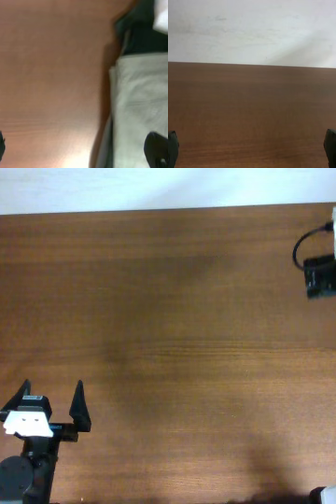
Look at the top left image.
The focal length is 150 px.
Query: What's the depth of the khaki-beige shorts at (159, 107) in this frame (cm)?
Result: 36.0 cm.
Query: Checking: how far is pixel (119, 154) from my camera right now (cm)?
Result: 33.2 cm.
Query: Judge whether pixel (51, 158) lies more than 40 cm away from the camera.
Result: No.
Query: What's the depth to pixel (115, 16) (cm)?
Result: 40.8 cm.
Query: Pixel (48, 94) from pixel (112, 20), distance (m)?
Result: 0.256 m.
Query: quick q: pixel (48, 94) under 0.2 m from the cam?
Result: No.
